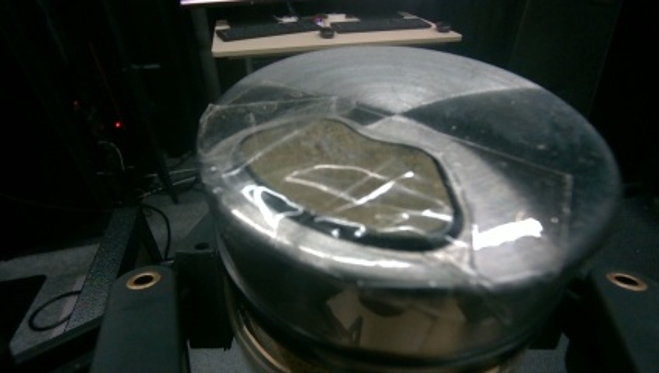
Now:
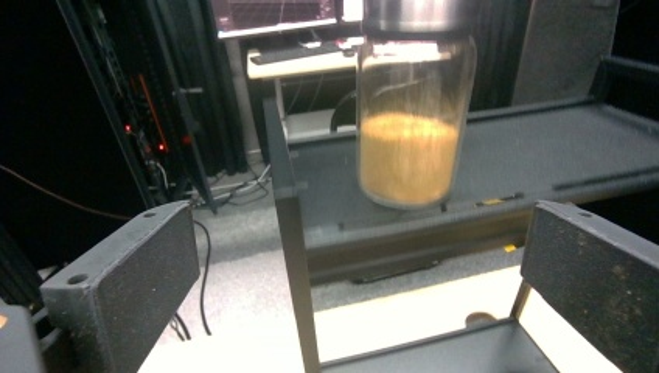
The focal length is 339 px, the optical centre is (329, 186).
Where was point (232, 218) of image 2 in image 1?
[196, 206]
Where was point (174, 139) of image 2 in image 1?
[131, 115]
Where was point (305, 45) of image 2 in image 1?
[280, 20]
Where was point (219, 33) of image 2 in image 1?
[183, 1]
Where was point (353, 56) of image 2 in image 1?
[331, 38]
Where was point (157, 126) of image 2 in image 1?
[112, 100]
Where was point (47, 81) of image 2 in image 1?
out of view
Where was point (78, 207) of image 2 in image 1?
[9, 198]
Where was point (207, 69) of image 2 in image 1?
[169, 39]
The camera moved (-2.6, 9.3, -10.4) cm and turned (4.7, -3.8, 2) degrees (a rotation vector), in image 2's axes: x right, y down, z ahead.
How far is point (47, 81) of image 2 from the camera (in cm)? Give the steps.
Match in image 1: out of view, so can't triangulate
Depth ≈ 106.9 cm
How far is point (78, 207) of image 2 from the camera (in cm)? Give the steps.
Match in image 1: (9, 198)
Lens distortion: small
Corrected for the turn = (9, 198) rotated by (-4.7, 3.8, -2) degrees = (48, 235)
Disparity in x = 48 - 78 = -30 px
Pixels from centre = 48 - 329 = -281 px
Depth = (focal length * move right - pixels from centre * move ahead) / disparity = (339 * (-2.6) - (-281) * (-10.4)) / (-30) = (-881.4 - 2922.4) / (-30) = -3803.8 / (-30) = 126.8 cm
